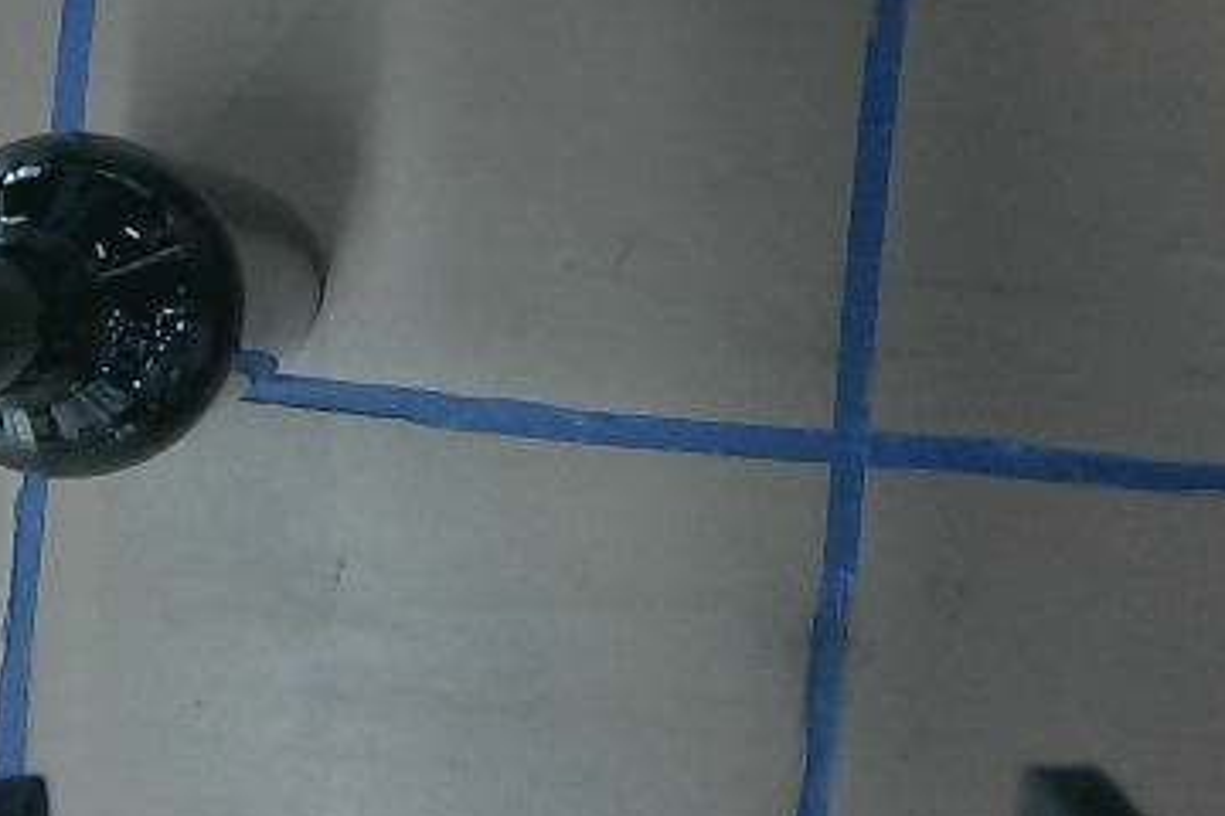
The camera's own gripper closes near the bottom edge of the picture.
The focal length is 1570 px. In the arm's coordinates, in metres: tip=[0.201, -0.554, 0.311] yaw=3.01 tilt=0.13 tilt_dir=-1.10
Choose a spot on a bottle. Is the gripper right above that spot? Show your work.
Bottle: at (62, 314)
Going straight down, the gripper lands at: (520, 435)
Error right in the picture ≈ -0.081 m
Error up in the picture ≈ 0.045 m
Picture right, in the arm's axes = (cos(yaw), sin(yaw)) = (cos(3.01), sin(3.01)) = (-0.991, 0.131)
Picture up, in the arm's axes = (-sin(yaw), cos(yaw)) = (-0.131, -0.991)
Move = error right × picture right + error up × picture up = -0.081 × (-0.991, 0.131) + 0.045 × (-0.131, -0.991) = (0.074, -0.055) m
Goal = tip + move = (0.201, -0.554) + (0.074, -0.055) = (0.275, -0.609) m
Distance to move = √(0.074² + (-0.055)²) = 0.092 m
Lined up (within 0.02 m)? 0.092 ≥ 0.02, so no
